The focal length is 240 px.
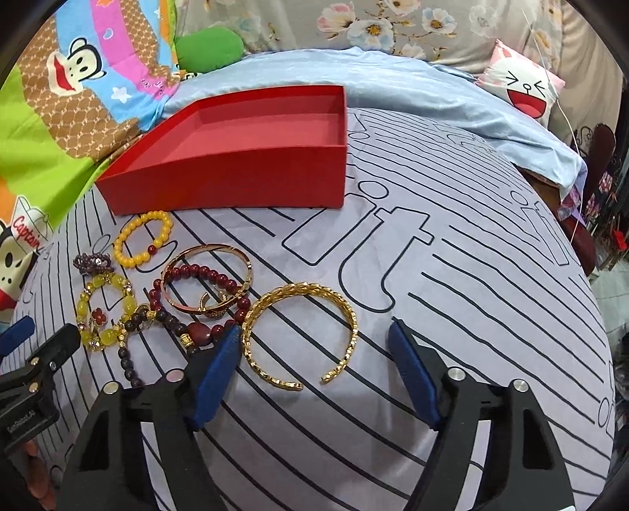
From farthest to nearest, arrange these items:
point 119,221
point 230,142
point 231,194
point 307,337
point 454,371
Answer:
point 230,142, point 119,221, point 231,194, point 307,337, point 454,371

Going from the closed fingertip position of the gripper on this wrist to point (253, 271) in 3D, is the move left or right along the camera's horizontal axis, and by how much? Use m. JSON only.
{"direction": "left", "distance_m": 0.039}

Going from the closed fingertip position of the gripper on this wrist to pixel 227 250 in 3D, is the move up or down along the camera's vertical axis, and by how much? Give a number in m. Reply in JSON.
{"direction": "up", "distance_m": 0.046}

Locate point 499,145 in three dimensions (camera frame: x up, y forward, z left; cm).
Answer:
(26.4, 37.4, -40.7)

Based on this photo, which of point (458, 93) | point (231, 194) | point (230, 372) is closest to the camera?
point (230, 372)

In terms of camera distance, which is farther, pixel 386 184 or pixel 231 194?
pixel 386 184

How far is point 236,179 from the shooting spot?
15.7cm

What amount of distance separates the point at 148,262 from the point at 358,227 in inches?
6.24

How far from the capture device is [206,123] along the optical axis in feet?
1.073

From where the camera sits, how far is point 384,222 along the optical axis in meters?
0.168

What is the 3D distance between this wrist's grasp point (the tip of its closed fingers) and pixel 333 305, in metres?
0.017

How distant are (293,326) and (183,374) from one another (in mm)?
65

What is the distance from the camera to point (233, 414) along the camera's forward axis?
0.096 m

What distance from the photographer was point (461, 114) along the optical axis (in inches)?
14.60

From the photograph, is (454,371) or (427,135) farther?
(427,135)

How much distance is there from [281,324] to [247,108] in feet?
1.123

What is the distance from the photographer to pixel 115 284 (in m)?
0.138

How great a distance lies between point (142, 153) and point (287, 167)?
0.214 metres

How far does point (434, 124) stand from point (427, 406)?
0.396m

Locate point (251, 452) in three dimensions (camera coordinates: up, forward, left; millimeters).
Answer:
(-86, 85, 29)

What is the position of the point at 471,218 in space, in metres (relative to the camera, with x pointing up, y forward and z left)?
(0.038, 0.170, -0.129)

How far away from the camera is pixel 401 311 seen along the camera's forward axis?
126 mm

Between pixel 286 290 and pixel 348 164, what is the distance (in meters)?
0.145

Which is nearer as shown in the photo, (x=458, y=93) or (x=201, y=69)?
(x=458, y=93)

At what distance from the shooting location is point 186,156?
0.836 ft

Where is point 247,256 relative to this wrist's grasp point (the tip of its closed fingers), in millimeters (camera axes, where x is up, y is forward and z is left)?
(41, 18, 44)

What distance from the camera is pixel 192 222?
0.176 meters
